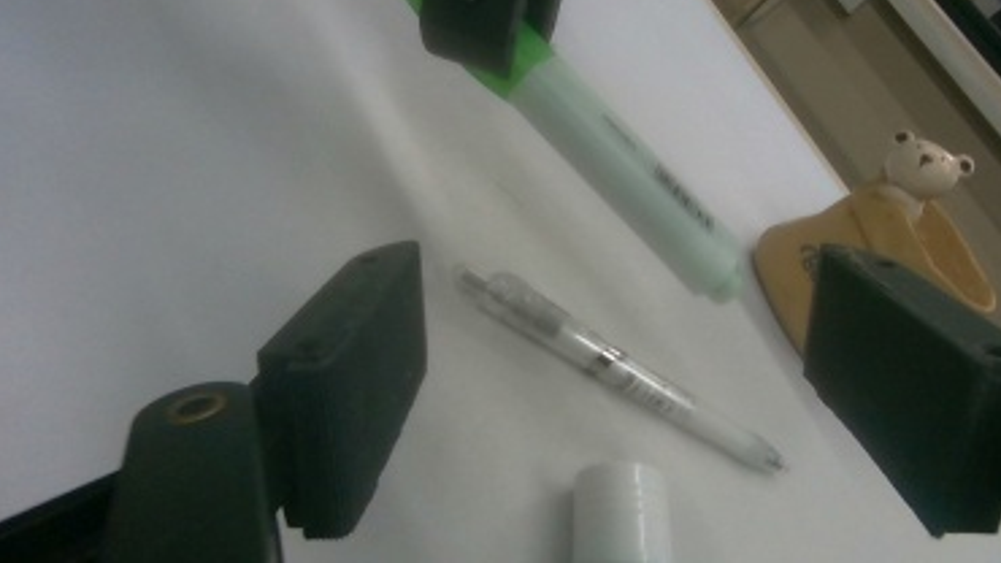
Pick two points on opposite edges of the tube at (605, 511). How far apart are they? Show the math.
True span ≈ 2.5 cm
Edges: (572, 511), (666, 511)
Span in pixels = 666 − 572 = 94 px
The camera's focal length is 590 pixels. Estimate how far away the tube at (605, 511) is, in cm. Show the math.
Distance from the camera = focal length × true span ÷ span in pixels = 590 × 2.5 ÷ 94 = 15.7 cm
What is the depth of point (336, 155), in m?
0.185
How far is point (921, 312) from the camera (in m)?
0.076
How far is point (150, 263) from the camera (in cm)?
13.5
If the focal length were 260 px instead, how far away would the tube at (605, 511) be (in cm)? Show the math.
Distance from the camera = focal length × true span ÷ span in pixels = 260 × 2.5 ÷ 94 = 6.9 cm
